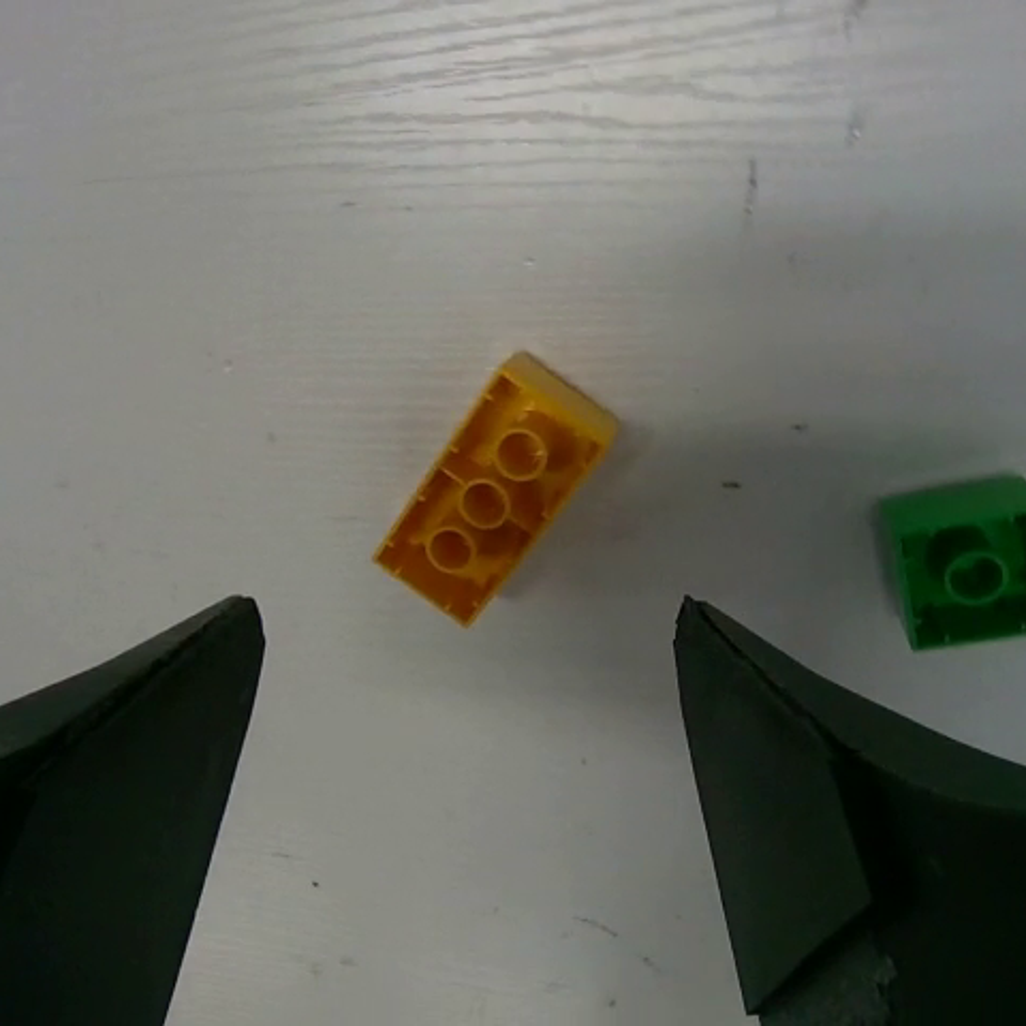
To retreat from the small green brick @ 975,561, should a gripper at the image's centre head right or left in the picture?
A. left B. right
Answer: A
If this image were projected onto a thin translucent screen, which side of the orange lego @ 533,437 would the small green brick @ 975,561 seem to be on, right or left, to someone standing beside the projector?
A. left B. right
Answer: B
